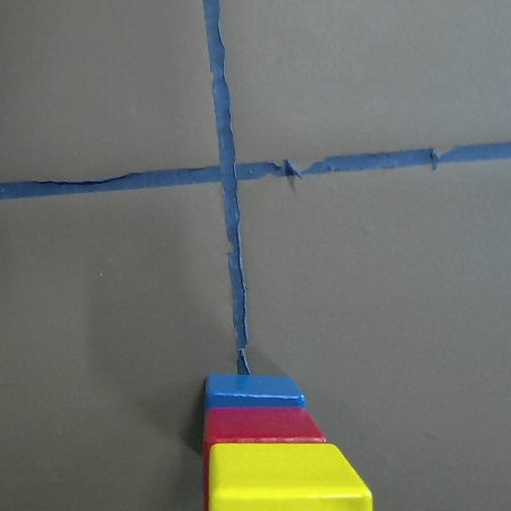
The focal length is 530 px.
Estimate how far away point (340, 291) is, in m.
0.314
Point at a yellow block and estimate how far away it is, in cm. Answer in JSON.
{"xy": [254, 476], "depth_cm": 18.7}
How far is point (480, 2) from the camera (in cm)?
32.6
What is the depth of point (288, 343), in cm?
31.2
